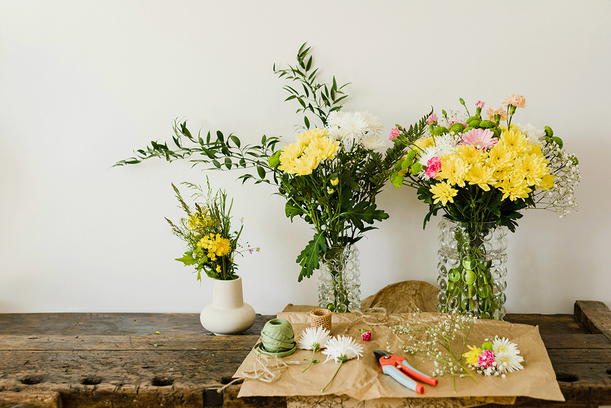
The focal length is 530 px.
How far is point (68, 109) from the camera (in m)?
1.463
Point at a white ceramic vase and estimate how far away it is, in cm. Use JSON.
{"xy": [227, 309], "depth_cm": 129.0}
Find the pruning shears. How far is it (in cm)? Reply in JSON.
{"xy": [403, 371], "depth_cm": 103.5}
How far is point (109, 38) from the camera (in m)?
1.434
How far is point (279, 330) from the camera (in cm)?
110.7
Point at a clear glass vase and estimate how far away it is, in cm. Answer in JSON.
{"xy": [472, 268], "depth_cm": 121.7}
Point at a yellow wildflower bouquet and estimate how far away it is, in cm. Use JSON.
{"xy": [488, 166], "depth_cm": 109.7}
